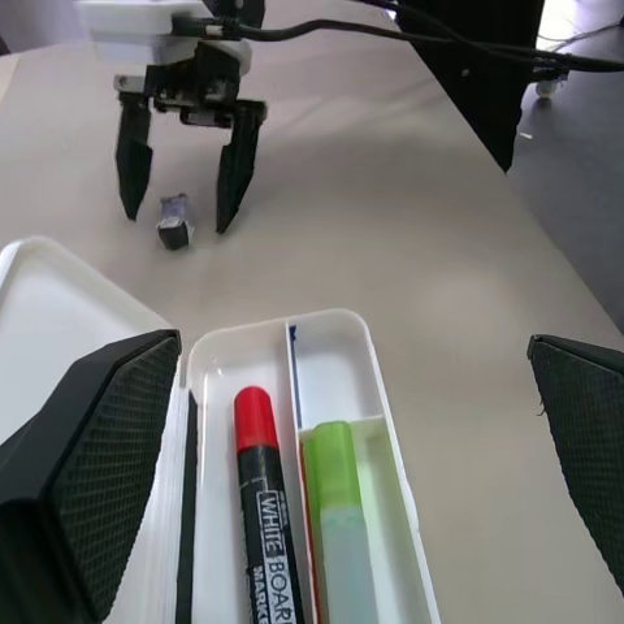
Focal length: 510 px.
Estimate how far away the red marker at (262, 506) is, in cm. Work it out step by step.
Real size ~ 1.6 cm
Opposite edges: (241, 508), (287, 504)
Size in the image = sqrt((287 - 241)**2 + (508 - 504)**2) = 46 px
Depth = focal length * real size / size in the image = 510 * 1.6 / 46 = 17.7 cm
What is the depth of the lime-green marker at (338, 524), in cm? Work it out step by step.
Real size ~ 1.5 cm
Opposite edges: (319, 527), (364, 521)
Size in the image = sqrt((364 - 319)**2 + (527 - 521)**2) = 45 px
Depth = focal length * real size / size in the image = 510 * 1.5 / 45 = 17.0 cm
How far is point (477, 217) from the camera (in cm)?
29.5
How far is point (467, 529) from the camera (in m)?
0.183
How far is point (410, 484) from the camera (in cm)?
19.8
